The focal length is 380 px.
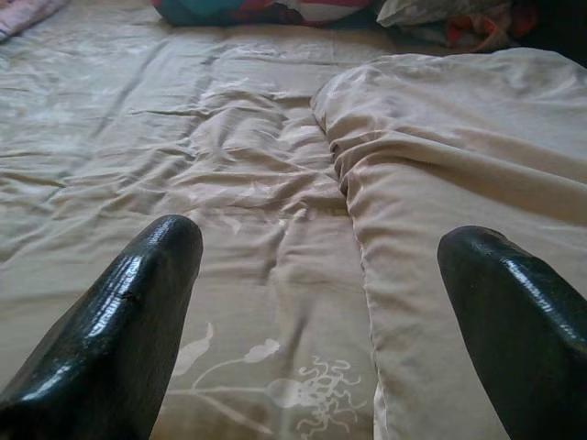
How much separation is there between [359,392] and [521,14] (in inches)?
38.57

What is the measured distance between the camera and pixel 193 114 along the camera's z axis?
61.2 cm

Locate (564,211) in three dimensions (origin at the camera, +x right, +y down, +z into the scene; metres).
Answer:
(0.201, -0.007, 0.273)

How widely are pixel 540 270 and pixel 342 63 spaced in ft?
2.670

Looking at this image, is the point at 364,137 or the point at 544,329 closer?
the point at 544,329

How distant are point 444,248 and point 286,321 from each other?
0.238 m

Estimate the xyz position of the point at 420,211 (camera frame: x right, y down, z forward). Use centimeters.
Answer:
(10.1, -0.7, 29.7)

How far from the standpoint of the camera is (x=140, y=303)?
65 millimetres

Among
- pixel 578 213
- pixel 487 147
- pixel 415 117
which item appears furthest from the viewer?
pixel 415 117

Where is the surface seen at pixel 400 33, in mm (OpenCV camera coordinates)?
(272, -482, 946)

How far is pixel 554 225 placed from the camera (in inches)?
10.53

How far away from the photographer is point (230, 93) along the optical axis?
2.200 feet

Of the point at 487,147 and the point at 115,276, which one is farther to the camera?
the point at 487,147

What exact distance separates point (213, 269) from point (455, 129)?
276mm

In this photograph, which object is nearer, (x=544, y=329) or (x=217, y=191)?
(x=544, y=329)

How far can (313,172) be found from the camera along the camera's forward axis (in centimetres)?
48.1

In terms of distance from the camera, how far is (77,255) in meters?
0.367

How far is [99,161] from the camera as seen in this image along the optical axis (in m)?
0.496

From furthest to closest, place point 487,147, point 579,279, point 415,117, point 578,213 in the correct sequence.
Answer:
point 415,117, point 487,147, point 578,213, point 579,279

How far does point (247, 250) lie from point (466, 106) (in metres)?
0.306

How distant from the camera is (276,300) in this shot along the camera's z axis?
0.337 meters

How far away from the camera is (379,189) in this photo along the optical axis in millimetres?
343

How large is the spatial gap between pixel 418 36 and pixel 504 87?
535 millimetres
